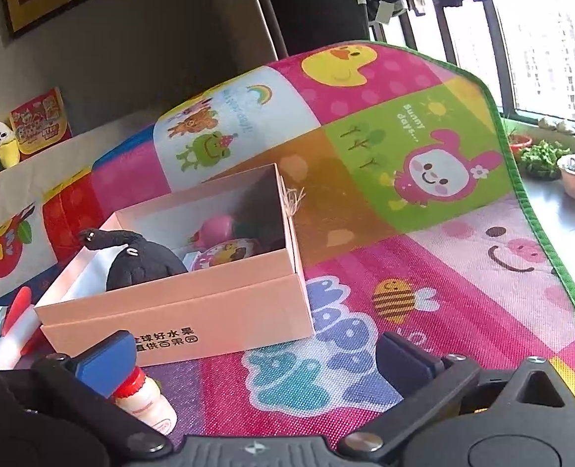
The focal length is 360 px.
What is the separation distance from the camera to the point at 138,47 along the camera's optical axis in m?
1.102

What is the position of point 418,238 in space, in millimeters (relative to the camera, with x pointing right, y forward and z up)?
(121, 325, -4)

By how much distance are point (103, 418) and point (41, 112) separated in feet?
4.709

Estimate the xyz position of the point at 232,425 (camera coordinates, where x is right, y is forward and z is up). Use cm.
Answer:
(-2.9, 18.3, -10.6)

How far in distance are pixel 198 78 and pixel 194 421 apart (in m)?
1.198

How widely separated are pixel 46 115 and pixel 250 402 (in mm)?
1358

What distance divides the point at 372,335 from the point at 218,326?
0.099 meters

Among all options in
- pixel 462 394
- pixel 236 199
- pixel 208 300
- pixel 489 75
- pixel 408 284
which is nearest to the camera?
pixel 462 394

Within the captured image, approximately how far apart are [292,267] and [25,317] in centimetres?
29.2

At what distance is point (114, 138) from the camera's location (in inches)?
39.29

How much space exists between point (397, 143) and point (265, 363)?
0.313 meters

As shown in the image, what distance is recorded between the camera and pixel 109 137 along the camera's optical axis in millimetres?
998

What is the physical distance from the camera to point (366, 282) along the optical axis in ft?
0.922

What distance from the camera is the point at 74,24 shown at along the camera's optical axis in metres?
1.029

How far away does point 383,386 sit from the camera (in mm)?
185

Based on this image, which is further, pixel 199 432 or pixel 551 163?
pixel 551 163

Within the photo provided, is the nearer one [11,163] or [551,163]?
[11,163]

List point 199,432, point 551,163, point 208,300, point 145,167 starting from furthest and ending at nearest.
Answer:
point 551,163 > point 145,167 > point 208,300 > point 199,432

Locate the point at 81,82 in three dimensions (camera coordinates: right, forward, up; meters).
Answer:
(-0.728, 1.103, 0.554)

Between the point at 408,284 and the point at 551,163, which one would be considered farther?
the point at 551,163

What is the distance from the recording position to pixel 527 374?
2.95 inches

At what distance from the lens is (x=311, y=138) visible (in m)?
0.434

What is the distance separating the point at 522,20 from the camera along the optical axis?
1.693 m
